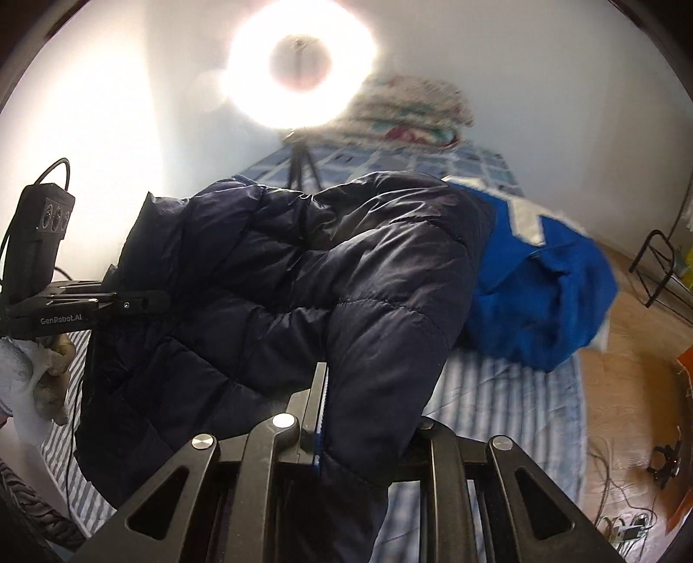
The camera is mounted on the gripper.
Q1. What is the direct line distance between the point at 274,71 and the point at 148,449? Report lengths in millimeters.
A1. 655 millimeters

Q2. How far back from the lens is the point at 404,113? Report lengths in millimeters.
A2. 820 millimeters

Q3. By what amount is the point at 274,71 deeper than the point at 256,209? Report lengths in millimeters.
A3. 222 millimeters

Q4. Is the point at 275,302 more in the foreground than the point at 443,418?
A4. Yes

